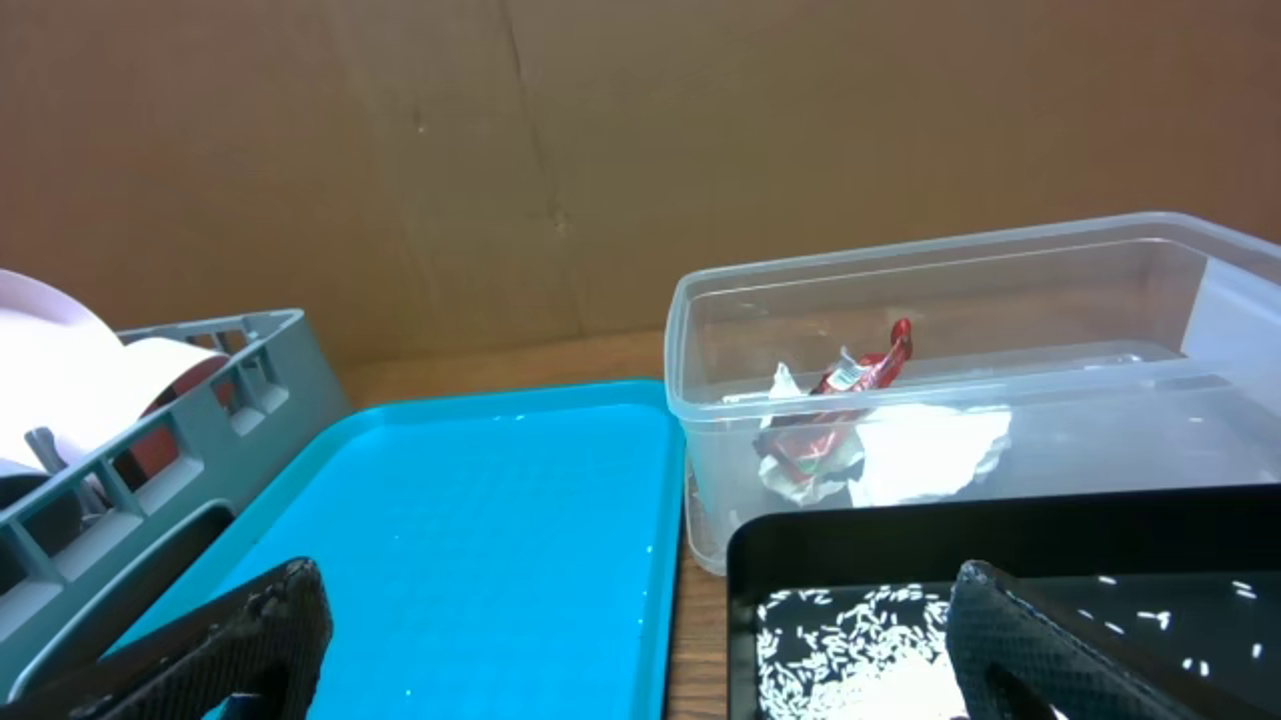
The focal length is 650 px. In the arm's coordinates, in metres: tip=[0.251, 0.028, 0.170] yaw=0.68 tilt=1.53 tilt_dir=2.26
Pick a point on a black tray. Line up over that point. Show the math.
Black tray: at (1175, 531)
Where the gripper would land: below the image
Error right in the image ≈ 0.208 m
Error up in the image ≈ 0.146 m
Image right, in the arm's axes = (cos(yaw), sin(yaw)) = (cos(0.68), sin(0.68)) = (0.778, 0.629)
Image up, in the arm's axes = (-sin(yaw), cos(yaw)) = (-0.629, 0.778)
Move = error right × image right + error up × image up = 0.208 × (0.778, 0.629) + 0.146 × (-0.629, 0.778) = (0.070, 0.244) m
New position = tip + move = (0.251, 0.028) + (0.070, 0.244) = (0.321, 0.272) m
Length of the move = √(0.070² + 0.244²) = 0.254 m
Already lined up (within 0.02 m)? 0.254 ≥ 0.02, so no
